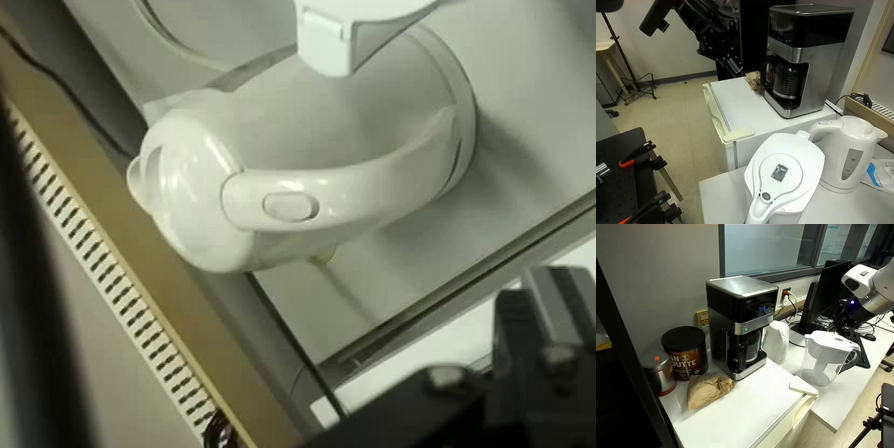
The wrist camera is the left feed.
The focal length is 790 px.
Input: Is the white kettle at (328, 161)'s width under 20 cm?
Output: Yes.
Input: Guess how far the white kettle at (328, 161) is from the lens. Tell me briefly.
Output: Roughly 50.3 cm from the viewpoint.
